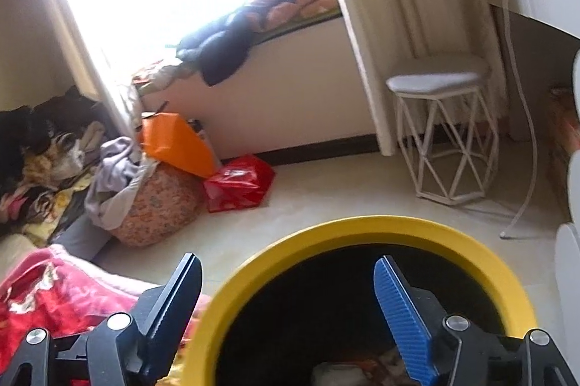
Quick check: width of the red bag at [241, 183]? 35.5 cm
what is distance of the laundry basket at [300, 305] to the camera 29.9 cm
